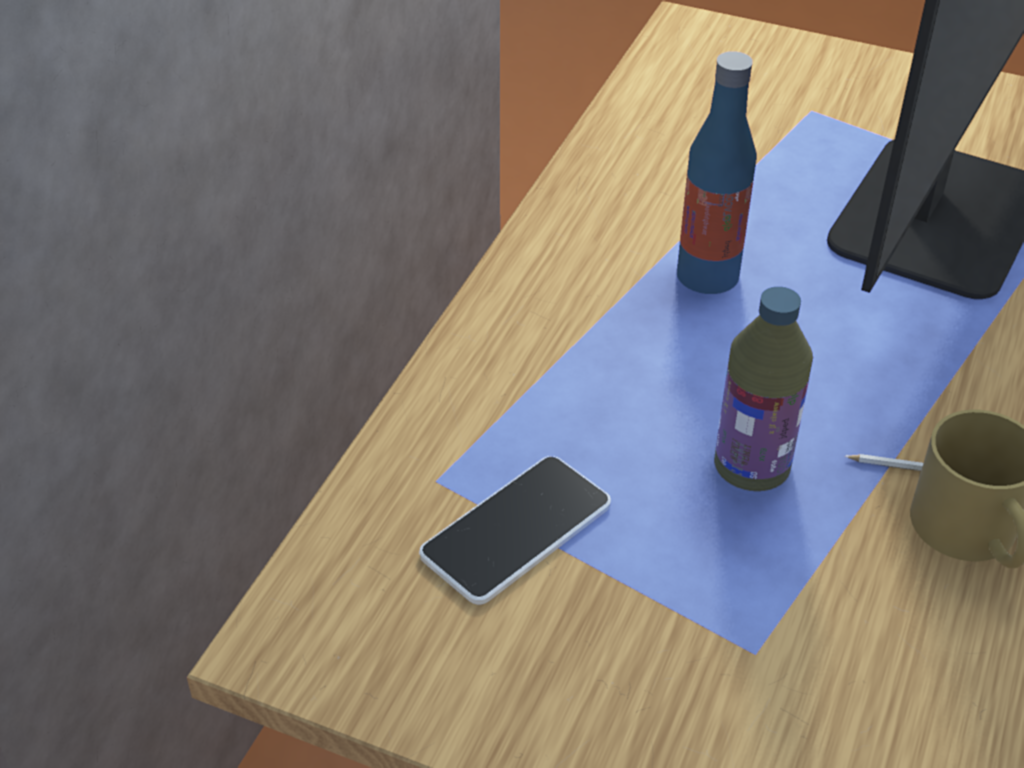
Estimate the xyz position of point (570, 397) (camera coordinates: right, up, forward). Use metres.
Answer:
(0.051, -0.012, 1.250)

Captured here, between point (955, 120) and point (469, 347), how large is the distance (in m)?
0.477

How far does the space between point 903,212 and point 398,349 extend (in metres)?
0.819

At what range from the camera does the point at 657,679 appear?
1.040 metres

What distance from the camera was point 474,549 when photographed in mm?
1116

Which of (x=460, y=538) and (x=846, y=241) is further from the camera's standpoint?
(x=846, y=241)

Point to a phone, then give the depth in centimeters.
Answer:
(514,529), 113.0 centimeters

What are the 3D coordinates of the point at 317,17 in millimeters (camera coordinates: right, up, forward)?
(-191, 359, 1414)

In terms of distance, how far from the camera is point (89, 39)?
1.089 meters

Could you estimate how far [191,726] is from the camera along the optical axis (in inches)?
62.76

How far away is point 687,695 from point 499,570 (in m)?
0.172

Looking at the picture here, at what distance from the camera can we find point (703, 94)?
1600mm

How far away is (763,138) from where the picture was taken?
1.538 metres

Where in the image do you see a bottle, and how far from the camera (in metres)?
[719, 184], 1.265 metres

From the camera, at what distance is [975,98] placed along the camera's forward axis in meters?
1.347

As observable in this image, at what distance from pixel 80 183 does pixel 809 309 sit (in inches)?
25.71

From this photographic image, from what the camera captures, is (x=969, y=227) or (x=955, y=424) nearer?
(x=955, y=424)

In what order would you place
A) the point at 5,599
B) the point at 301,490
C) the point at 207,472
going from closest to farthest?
the point at 5,599 < the point at 207,472 < the point at 301,490

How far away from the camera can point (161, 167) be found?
122.9cm
